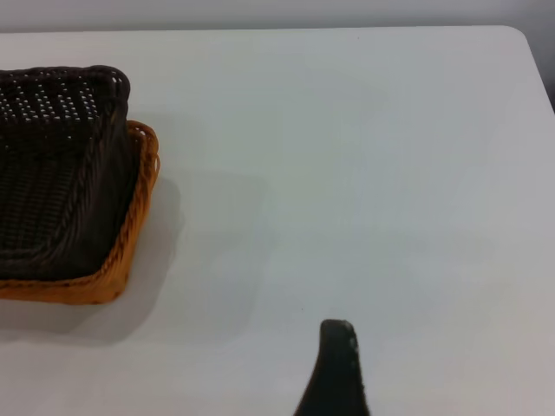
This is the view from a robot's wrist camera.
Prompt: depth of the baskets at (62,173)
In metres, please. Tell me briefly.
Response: About 0.588 m.

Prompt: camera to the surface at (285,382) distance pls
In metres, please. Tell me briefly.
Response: Close to 0.465 m.

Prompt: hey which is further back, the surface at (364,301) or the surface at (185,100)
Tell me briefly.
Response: The surface at (185,100) sits farther back.

